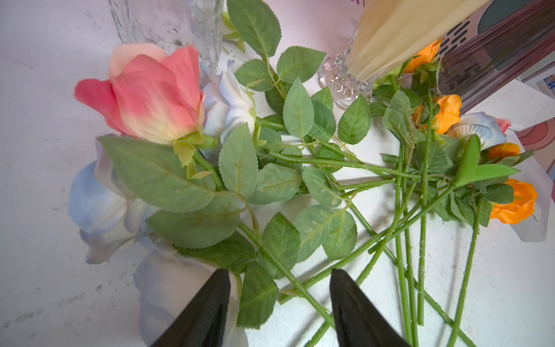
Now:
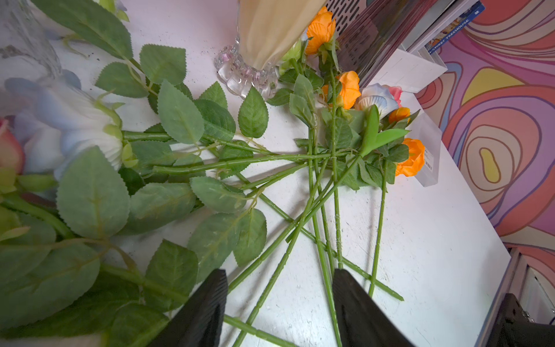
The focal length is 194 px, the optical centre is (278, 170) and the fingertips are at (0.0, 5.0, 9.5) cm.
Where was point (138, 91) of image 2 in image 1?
[262, 85]
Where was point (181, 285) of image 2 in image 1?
[285, 259]
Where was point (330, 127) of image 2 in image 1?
[422, 149]
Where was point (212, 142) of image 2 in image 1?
[312, 140]
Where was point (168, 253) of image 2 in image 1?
[277, 227]
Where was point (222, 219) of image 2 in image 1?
[320, 211]
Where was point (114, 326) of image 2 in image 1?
[247, 275]
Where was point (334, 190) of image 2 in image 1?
[422, 216]
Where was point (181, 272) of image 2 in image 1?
[286, 248]
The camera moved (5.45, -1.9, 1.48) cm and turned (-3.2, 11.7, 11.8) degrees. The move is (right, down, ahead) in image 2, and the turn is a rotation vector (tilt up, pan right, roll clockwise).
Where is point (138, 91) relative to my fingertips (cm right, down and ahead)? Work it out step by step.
Match in image 1: (262, 85)
Lens distortion: small
Corrected for the turn = (262, 85) rotated by (3.2, -11.7, -11.8) degrees = (200, 77)
Disparity in x = 200 - 138 = 62 px
Pixels from centre = 200 - 278 = -78 px
Depth = (focal length * move right - pixels from centre * move ahead) / disparity = (194 * 5.45 - (-78) * 1.48) / 62 = (1057.3 - (-115.44)) / 62 = 1172.74 / 62 = 18.9 cm
Right of the camera ≈ -13.6 cm
Down from the camera ≈ -7.3 cm
Offset = (right, down, depth) - fingertips = (-13.6, -7.3, 18.9) - (0.0, 5.0, 9.5) = (-13.6, -12.3, 9.4) cm
If I closed now, would that point be between the fingertips? no
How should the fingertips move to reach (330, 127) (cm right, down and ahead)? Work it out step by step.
Match in image 1: (422, 149)
Lens distortion: small
Corrected for the turn = (422, 149) rotated by (3.2, -11.7, -11.8) degrees = (362, 119)
Disparity in x = 362 - 330 = 32 px
Pixels from centre = 362 - 278 = 84 px
Depth = (focal length * move right - pixels from centre * move ahead) / disparity = (194 * 5.45 - 84 * 1.48) / 32 = (1057.3 - 124.32) / 32 = 932.98 / 32 = 29.2 cm
Right of the camera ≈ 7.9 cm
Down from the camera ≈ -6.1 cm
Offset = (right, down, depth) - fingertips = (7.9, -6.1, 29.2) - (0.0, 5.0, 9.5) = (7.9, -11.1, 19.7) cm
If I closed now, would that point be between the fingertips? no
